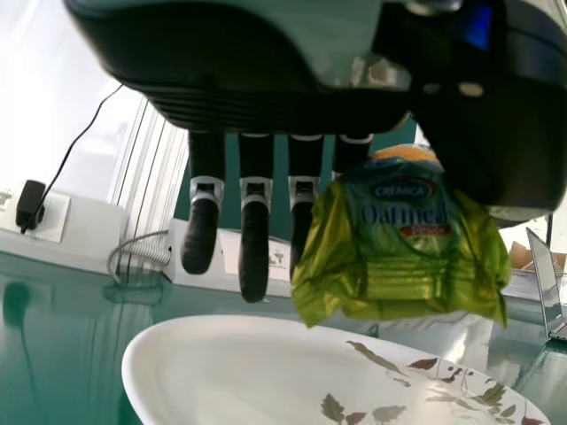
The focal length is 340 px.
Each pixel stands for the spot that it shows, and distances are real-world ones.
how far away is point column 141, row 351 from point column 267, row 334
5.2 inches
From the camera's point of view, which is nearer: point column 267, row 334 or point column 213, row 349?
point column 213, row 349
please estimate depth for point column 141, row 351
6.7 inches
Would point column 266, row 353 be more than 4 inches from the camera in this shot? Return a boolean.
true
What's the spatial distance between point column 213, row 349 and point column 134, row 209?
12.5 inches
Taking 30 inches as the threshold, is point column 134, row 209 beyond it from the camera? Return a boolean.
false
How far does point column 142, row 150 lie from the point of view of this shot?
19.2 inches
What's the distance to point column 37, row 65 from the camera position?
15.5 inches
